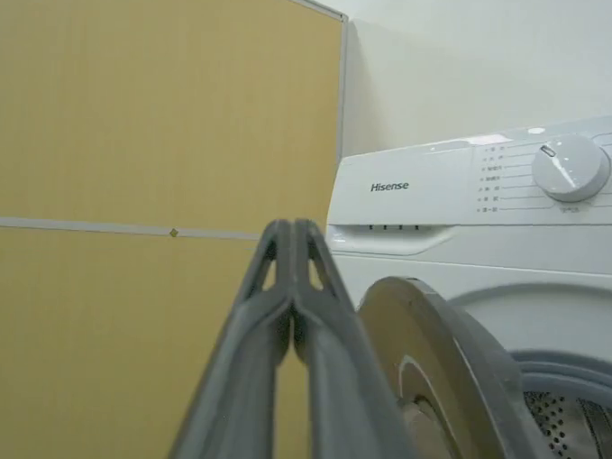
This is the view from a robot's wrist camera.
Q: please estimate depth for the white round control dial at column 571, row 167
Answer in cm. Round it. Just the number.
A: 35
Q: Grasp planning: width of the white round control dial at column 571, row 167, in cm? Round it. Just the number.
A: 6
